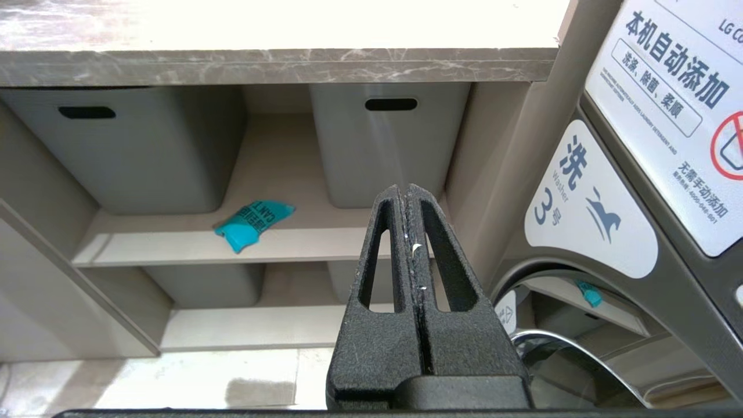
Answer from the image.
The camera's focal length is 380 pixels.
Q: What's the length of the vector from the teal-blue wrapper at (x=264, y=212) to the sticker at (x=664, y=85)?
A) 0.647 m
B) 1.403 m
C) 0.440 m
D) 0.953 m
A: A) 0.647 m
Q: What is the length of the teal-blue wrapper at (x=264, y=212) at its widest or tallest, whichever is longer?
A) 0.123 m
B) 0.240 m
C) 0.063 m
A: A) 0.123 m
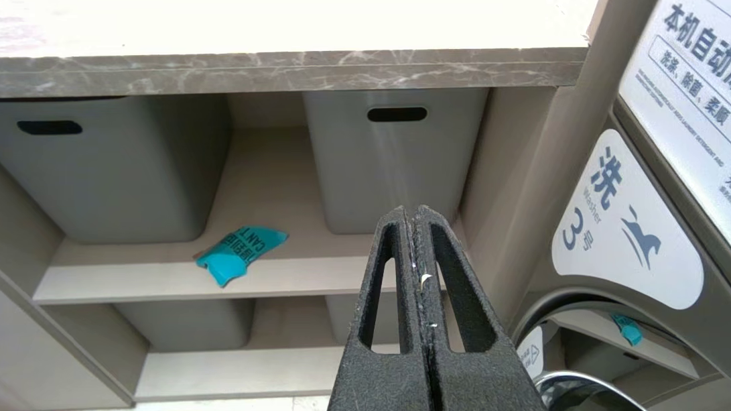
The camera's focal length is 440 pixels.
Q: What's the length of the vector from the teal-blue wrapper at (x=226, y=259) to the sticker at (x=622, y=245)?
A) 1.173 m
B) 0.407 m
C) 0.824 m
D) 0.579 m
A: D) 0.579 m
